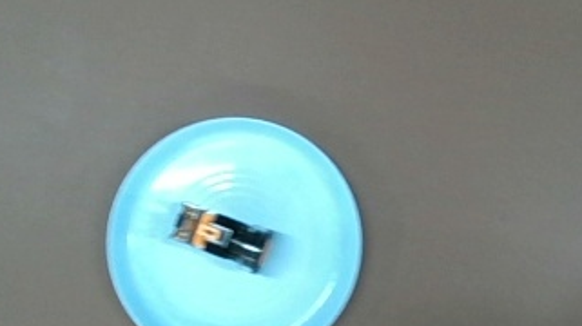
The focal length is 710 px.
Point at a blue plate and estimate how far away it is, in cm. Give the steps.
Location: (220, 316)
Edge pixels: (107, 243), (361, 243)
Size in the image = 361 - 107 = 254 px
Physical size ≈ 18.9 cm
Distance from the camera = focal length * physical size / size in the image = 710 * 18.9 / 254 = 52.8 cm
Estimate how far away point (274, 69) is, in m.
0.55
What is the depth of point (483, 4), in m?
0.56
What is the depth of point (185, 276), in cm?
53.1
